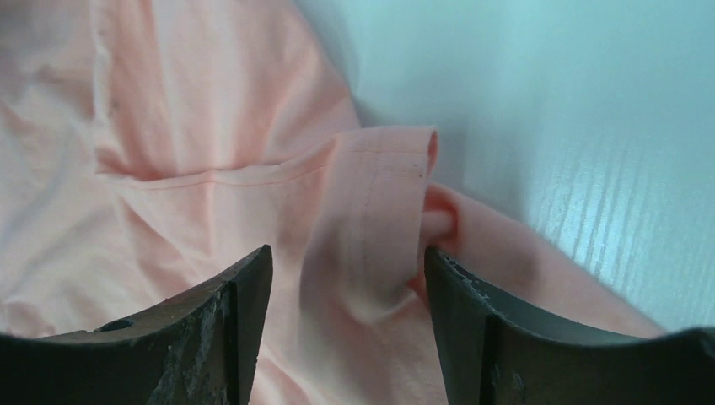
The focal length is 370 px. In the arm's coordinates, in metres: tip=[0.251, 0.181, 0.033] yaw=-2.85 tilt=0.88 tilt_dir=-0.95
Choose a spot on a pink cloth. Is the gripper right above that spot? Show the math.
Pink cloth: pixel (239, 164)
Going straight down, the gripper lands at: (348, 255)
Gap right in the picture ≈ -0.056 m
Gap up in the picture ≈ 0.039 m
Picture right, in the arm's axes = (cos(yaw), sin(yaw)) = (cos(-2.85), sin(-2.85)) = (-0.958, -0.287)
Picture up, in the arm's axes = (-sin(yaw), cos(yaw)) = (0.287, -0.958)
Move = gap right × picture right + gap up × picture up = -0.056 × (-0.958, -0.287) + 0.039 × (0.287, -0.958) = (0.065, -0.021) m
New position = tip + move = (0.251, 0.181) + (0.065, -0.021) = (0.316, 0.160) m
Distance to move = √(0.065² + (-0.021)²) = 0.068 m
Lined up (within 0.02 m)? 0.068 ≥ 0.02, so no
